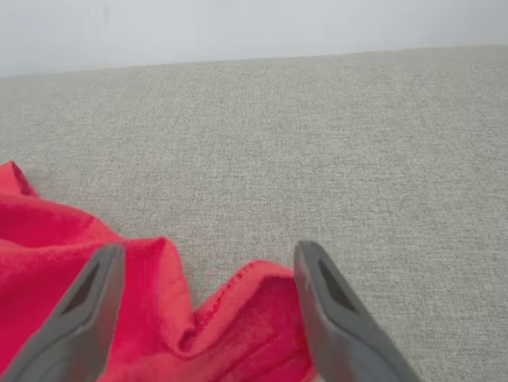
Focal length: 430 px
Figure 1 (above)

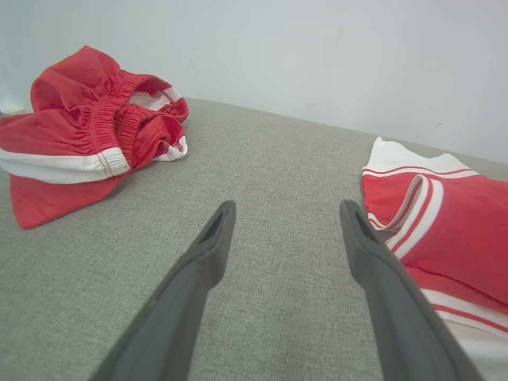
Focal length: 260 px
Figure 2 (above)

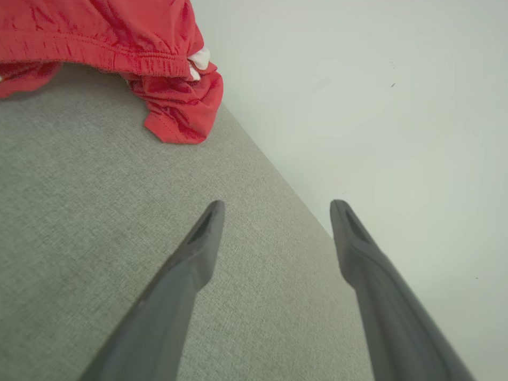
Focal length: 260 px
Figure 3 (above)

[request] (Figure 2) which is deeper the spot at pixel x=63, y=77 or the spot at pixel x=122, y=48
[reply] The spot at pixel x=122, y=48.
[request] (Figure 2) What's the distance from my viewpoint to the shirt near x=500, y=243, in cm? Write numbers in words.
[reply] Fourteen centimetres.
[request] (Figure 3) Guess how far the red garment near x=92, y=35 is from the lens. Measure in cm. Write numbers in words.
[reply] Seventeen centimetres.
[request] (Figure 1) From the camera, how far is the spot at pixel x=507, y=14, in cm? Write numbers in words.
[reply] Forty-six centimetres.
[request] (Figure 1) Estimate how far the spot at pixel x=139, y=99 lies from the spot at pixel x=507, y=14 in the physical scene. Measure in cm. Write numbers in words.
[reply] Thirty-nine centimetres.
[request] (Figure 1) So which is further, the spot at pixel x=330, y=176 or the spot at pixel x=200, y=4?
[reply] The spot at pixel x=200, y=4.
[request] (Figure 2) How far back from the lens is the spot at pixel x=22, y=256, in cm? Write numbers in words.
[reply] Twenty centimetres.
